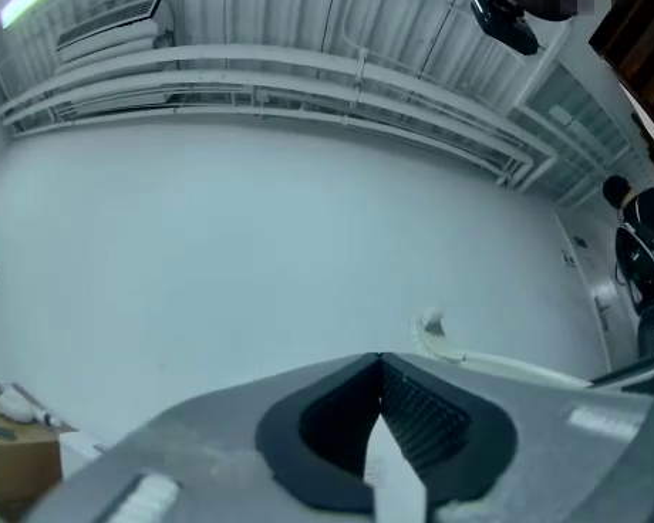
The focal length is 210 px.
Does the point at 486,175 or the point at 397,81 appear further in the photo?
the point at 486,175

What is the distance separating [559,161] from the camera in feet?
3.839

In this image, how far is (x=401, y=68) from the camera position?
3.521 ft

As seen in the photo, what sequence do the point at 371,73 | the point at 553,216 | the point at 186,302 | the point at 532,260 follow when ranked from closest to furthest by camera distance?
the point at 186,302 → the point at 371,73 → the point at 532,260 → the point at 553,216

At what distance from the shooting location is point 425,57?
0.959 meters

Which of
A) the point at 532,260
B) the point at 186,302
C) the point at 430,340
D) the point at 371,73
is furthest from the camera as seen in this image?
the point at 532,260

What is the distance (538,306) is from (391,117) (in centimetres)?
165.9

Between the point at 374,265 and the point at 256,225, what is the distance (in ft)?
1.830

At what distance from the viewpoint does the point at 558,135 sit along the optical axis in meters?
0.877

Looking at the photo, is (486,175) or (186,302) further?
(486,175)

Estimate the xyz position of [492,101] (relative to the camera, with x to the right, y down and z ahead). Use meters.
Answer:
(1.211, -1.230, 1.058)

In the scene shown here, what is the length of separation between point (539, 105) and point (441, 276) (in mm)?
1628

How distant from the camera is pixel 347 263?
917 mm

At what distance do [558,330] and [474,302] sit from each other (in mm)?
714

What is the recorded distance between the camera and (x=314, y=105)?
4.113 feet

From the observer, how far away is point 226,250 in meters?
0.892

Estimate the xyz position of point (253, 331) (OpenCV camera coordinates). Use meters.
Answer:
(-0.266, 0.252, 0.762)

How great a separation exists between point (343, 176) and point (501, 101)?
55.54 inches

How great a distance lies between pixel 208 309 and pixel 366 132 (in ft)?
4.817

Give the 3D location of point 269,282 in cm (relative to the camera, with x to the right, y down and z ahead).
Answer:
(-22.6, 8.2, 85.1)

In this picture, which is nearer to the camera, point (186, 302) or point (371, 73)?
point (186, 302)

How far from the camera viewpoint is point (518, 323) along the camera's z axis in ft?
2.736

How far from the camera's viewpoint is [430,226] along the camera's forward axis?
3.485 feet
